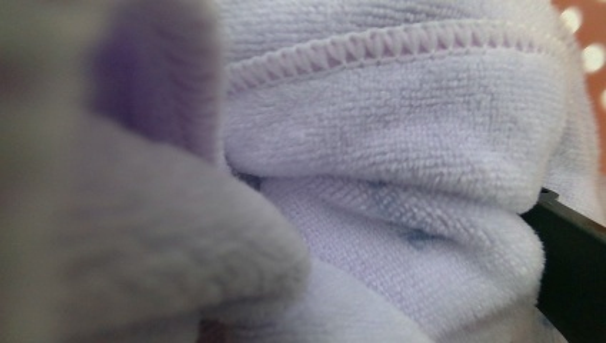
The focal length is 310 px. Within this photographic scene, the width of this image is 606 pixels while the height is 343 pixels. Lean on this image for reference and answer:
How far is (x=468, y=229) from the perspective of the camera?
6.4 centimetres
